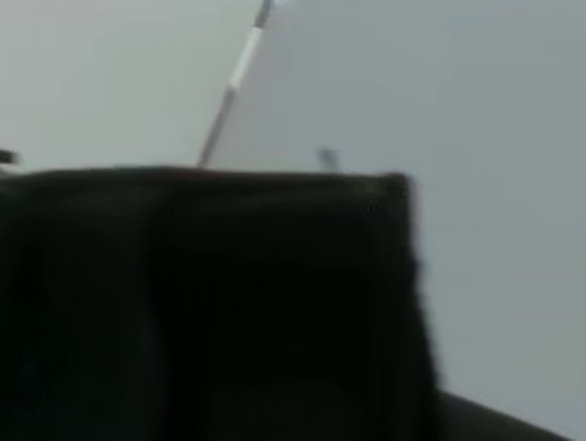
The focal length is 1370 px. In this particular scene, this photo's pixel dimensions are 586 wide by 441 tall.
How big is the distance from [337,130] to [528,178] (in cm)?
15.4

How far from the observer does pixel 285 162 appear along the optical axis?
2.708 ft

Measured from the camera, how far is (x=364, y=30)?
2.658 ft

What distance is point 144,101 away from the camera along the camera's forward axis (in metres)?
0.848

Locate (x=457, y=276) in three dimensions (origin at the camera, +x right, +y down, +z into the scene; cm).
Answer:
(8.3, 2.8, 69.0)

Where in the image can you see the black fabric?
(225, 339)

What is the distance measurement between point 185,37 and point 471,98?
0.215 meters

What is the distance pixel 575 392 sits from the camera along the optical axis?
2.015ft

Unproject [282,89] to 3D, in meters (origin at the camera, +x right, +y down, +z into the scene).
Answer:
(-0.006, -0.081, 0.851)

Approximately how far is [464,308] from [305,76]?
0.727 ft

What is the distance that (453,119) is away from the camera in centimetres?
73.0

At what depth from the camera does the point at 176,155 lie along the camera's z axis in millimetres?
866

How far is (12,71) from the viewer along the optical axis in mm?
796

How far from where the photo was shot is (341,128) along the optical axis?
796 mm
